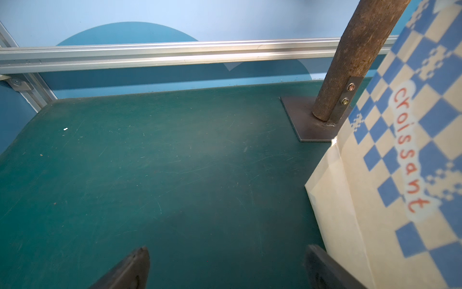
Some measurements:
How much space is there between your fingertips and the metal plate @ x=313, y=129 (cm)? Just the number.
24.8
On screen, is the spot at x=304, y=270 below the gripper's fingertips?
yes
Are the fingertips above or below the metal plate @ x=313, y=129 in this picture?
below
